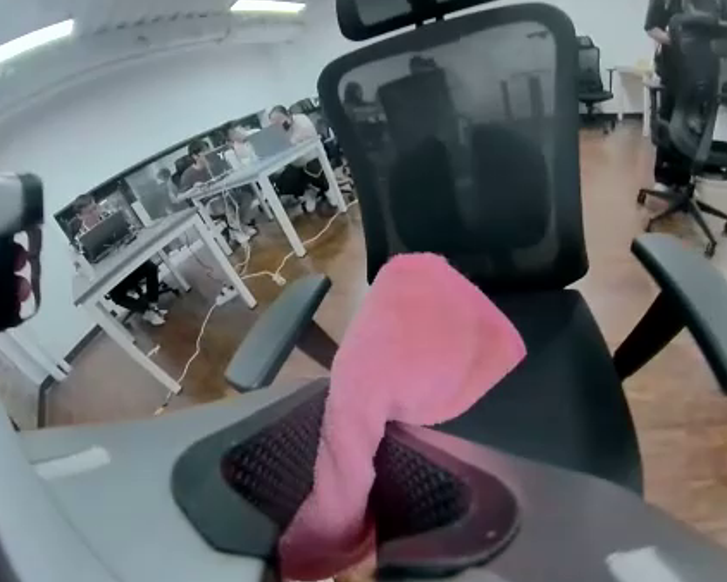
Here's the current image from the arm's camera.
The front-to-back separation from the surface at column 409, row 412 back to the surface at column 538, row 391 is 0.21 m.
The surface at column 348, row 219 sits 2.08 m from the camera.
The camera is separated from the surface at column 316, row 229 by 2.12 m.
